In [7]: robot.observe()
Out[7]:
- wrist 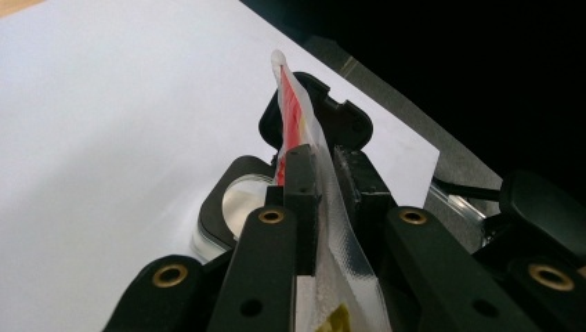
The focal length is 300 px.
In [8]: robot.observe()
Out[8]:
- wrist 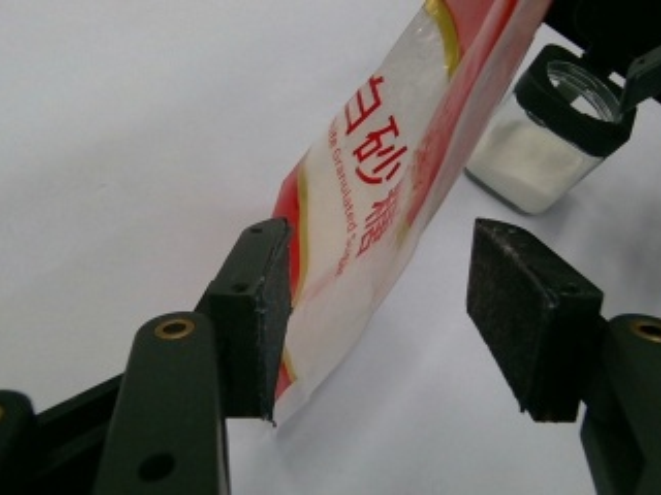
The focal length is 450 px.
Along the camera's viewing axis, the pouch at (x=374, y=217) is 14.6 cm out.
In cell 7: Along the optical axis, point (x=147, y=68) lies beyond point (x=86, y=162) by 6.5 cm.
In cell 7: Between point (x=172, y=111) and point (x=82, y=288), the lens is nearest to point (x=82, y=288).
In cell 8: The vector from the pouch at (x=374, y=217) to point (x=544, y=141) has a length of 18.5 cm.
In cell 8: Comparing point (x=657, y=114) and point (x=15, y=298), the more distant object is point (x=657, y=114).
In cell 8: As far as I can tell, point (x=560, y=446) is 23.5 cm from the camera.
